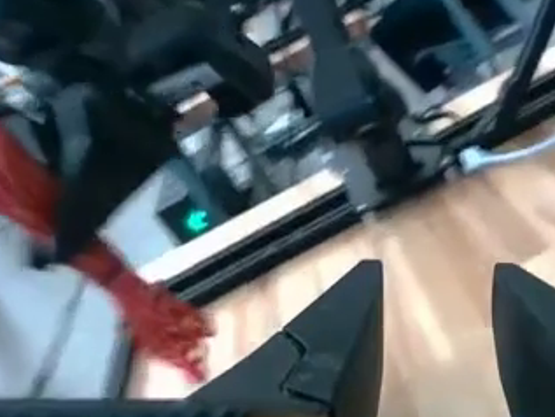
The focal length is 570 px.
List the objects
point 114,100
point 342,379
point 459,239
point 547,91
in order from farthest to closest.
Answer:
1. point 547,91
2. point 459,239
3. point 114,100
4. point 342,379

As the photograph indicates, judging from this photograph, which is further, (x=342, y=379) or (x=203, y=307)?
(x=203, y=307)

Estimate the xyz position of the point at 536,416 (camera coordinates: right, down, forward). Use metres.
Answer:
(0.038, 0.031, 0.078)

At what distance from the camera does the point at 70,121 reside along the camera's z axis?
298 mm

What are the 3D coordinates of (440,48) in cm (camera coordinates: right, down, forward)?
(67.7, -67.0, 227.6)

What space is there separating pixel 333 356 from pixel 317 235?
24.52 inches

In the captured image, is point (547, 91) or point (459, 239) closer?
point (459, 239)

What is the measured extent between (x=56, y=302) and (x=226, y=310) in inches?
120.58

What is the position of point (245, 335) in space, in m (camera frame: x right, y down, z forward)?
(-0.030, 0.135, 0.622)

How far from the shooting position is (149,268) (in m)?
0.879

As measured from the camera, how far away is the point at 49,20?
29.2 cm

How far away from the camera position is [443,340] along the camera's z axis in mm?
458

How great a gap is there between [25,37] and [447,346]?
0.359 m

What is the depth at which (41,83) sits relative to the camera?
0.311 metres

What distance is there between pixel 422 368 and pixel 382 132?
289mm

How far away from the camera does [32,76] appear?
31.0cm

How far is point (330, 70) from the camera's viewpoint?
0.602m

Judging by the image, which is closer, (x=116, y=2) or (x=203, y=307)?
(x=116, y=2)

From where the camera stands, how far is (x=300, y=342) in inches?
2.90

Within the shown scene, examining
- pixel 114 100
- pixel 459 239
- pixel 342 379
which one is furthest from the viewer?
pixel 459 239

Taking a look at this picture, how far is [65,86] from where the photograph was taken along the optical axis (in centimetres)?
31.0

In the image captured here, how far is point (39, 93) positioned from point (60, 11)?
0.043 m

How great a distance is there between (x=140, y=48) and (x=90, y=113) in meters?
0.043
